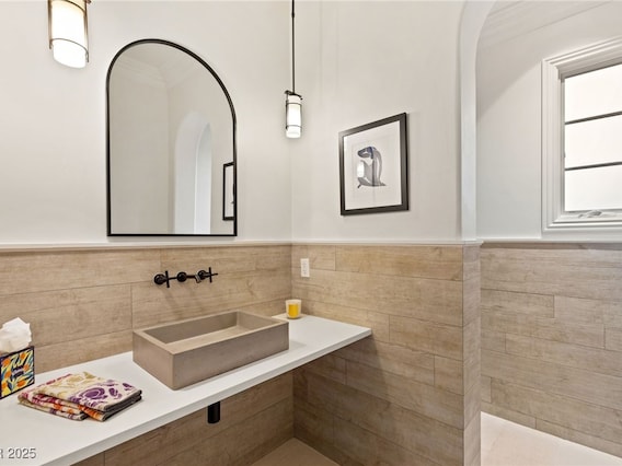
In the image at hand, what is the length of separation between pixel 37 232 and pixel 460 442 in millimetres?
1886

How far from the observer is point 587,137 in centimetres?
196

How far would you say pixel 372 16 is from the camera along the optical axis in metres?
1.66

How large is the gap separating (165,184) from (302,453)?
171 centimetres

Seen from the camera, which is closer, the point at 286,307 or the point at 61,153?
the point at 61,153

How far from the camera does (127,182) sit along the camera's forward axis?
1423mm

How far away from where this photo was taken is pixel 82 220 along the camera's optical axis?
130 cm

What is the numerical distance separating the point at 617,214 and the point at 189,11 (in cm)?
266

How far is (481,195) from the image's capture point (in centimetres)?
233

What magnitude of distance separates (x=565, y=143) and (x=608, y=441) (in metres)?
1.85

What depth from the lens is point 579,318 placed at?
1.90 metres

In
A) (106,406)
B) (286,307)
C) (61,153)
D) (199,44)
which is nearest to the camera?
(106,406)

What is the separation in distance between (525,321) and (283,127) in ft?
6.85

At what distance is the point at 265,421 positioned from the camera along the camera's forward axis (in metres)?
1.89

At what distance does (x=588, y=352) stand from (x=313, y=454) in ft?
5.83

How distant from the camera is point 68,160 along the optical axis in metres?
1.27

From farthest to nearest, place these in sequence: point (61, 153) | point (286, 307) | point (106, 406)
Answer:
point (286, 307)
point (61, 153)
point (106, 406)

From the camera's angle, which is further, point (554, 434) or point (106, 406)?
point (554, 434)

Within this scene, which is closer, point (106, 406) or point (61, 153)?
point (106, 406)

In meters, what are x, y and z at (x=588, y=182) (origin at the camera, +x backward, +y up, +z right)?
(-1.96, 0.33, 1.80)

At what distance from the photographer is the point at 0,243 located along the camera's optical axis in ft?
3.70

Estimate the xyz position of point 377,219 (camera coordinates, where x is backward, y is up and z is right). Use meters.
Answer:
(-1.64, 0.07, 0.35)

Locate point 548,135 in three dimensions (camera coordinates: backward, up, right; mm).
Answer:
(-2025, 650, 1573)
